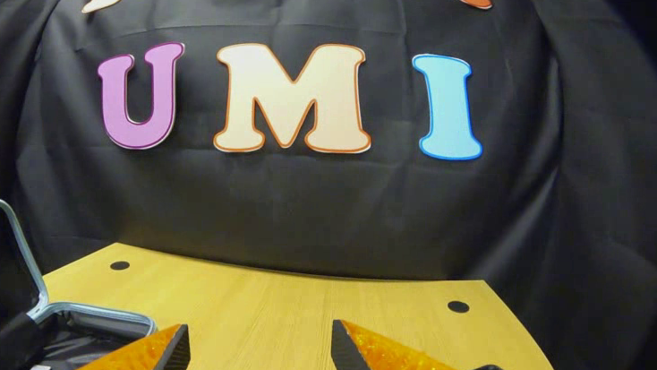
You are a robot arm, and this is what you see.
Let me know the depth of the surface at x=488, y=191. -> 28.2 inches
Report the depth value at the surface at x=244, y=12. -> 24.4 inches
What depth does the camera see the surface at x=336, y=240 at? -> 27.8 inches
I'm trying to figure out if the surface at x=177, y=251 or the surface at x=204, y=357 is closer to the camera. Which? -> The surface at x=204, y=357
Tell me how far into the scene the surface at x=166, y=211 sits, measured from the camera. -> 26.2 inches
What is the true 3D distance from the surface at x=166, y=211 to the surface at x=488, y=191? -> 34.8 inches
